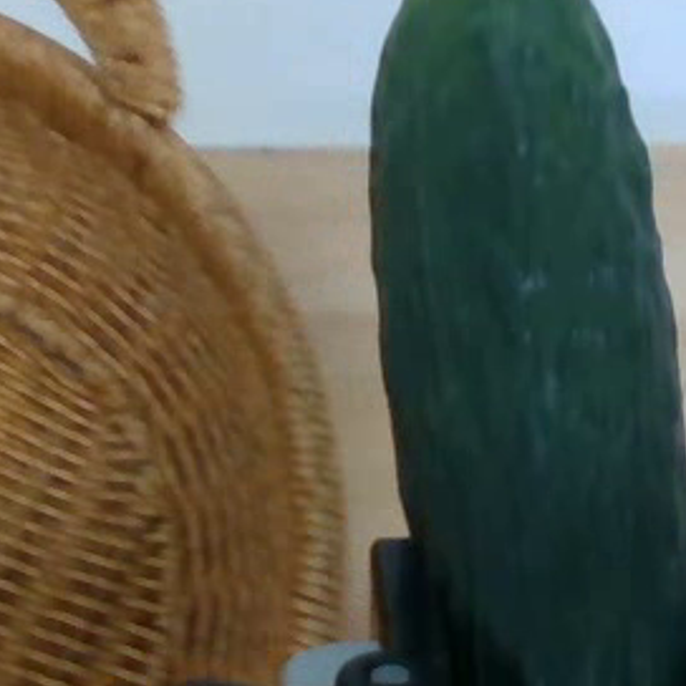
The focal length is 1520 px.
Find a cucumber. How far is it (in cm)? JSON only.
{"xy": [528, 324], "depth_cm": 16.0}
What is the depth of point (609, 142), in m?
0.165
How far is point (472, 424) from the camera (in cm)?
16.3
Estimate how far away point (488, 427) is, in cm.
16.2
